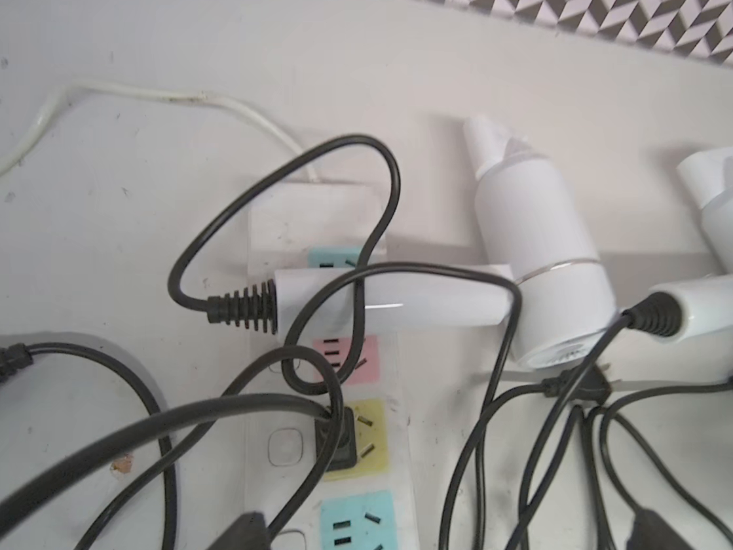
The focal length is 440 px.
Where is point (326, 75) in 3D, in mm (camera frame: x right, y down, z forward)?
(-29, -153, 369)

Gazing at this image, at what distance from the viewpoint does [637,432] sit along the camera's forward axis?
0.265 meters

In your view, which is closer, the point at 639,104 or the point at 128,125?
the point at 128,125

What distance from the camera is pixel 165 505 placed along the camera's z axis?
0.761 feet

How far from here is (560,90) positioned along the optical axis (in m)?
0.405

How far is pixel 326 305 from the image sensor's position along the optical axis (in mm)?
226

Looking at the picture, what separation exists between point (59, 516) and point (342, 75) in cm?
32.4

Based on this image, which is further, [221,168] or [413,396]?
[221,168]

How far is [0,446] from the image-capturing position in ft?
0.778

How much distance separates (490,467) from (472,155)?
0.194 metres

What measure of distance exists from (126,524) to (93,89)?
10.36 inches

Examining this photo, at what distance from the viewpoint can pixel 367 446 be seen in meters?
0.228

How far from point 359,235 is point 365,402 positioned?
3.73 inches

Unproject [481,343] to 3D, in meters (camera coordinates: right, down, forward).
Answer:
(0.078, 0.043, 0.283)

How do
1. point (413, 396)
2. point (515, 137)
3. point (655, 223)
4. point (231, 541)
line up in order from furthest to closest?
1. point (655, 223)
2. point (515, 137)
3. point (413, 396)
4. point (231, 541)

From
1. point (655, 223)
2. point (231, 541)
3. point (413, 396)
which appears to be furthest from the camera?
point (655, 223)

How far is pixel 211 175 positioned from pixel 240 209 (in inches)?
1.27

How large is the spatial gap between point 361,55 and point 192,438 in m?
0.309

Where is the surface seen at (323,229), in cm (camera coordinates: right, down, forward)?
(-2.3, -2.5, 27.2)

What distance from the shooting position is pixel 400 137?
0.349 metres

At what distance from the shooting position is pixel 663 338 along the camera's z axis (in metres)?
0.238

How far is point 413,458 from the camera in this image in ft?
0.821

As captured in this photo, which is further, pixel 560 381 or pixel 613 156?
pixel 613 156
